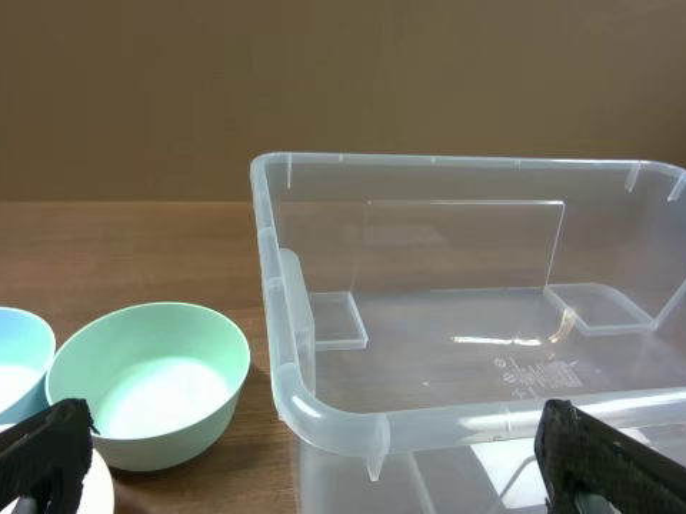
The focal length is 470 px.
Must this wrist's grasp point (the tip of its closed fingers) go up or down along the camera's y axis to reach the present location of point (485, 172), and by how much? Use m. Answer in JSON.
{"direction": "up", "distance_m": 0.104}

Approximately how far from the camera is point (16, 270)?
42.5cm

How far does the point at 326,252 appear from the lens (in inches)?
15.78

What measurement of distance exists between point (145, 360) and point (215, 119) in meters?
0.322

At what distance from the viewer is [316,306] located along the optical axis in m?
0.414

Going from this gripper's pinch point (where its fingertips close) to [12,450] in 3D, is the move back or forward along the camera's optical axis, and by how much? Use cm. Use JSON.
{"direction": "back", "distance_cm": 2.6}

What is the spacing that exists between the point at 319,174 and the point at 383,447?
273 mm

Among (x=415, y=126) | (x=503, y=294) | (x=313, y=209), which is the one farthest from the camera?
(x=415, y=126)

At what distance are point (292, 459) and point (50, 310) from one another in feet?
0.827

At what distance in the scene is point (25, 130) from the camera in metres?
0.510

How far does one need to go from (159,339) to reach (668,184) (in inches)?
17.55

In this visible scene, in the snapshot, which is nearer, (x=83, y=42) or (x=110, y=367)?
(x=110, y=367)

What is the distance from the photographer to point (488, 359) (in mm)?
380

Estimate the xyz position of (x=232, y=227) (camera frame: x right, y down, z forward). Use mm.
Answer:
(-131, -34, 541)

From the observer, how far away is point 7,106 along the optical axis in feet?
1.622

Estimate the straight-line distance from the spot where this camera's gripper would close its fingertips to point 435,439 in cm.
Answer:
4.2

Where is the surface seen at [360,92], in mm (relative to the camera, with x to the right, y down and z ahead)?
(21, -199, 562)

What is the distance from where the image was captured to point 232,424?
0.984ft

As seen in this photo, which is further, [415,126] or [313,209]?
[415,126]

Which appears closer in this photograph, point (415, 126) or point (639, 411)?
point (639, 411)

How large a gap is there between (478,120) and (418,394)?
1.333 ft

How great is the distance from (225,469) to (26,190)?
468 millimetres

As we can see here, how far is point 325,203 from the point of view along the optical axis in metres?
0.378

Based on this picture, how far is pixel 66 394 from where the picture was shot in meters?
0.266

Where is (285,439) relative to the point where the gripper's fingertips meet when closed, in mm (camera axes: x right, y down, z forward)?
(-31, 83, 199)

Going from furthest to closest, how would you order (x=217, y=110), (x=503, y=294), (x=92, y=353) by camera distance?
(x=217, y=110) → (x=503, y=294) → (x=92, y=353)

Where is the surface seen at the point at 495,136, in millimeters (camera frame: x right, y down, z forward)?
(201, -160, 626)
